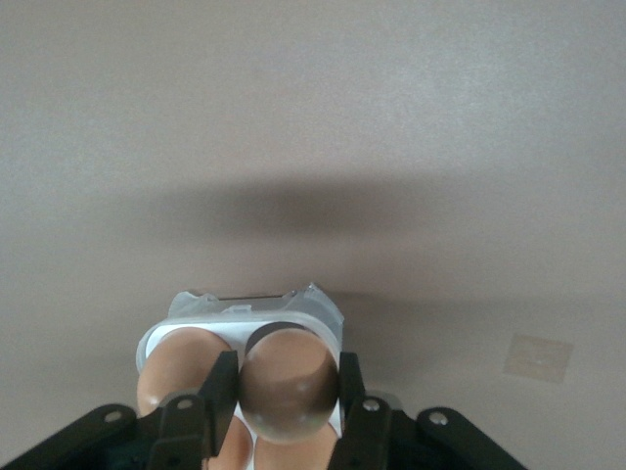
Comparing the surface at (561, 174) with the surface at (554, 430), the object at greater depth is the surface at (554, 430).
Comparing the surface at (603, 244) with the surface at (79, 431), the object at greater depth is the surface at (603, 244).
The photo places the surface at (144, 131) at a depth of twenty centimetres.
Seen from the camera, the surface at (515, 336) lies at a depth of nineteen centimetres.
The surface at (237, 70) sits eighteen centimetres from the camera.
